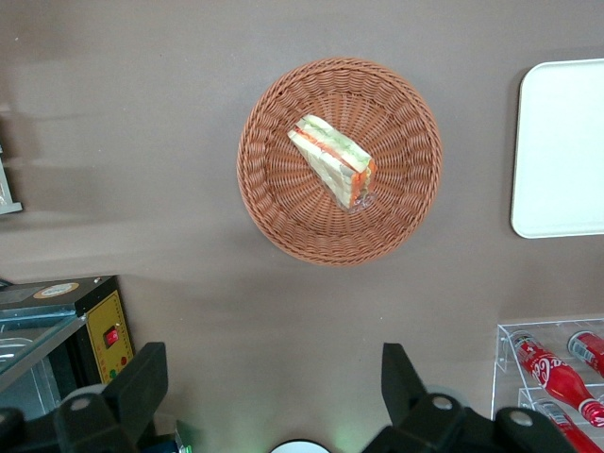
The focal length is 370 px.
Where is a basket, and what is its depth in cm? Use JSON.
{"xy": [357, 94], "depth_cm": 54.0}
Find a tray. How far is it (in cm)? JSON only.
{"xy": [559, 181], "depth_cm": 57.5}
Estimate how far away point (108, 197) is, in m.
0.59
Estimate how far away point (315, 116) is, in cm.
54.8
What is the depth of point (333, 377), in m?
0.66
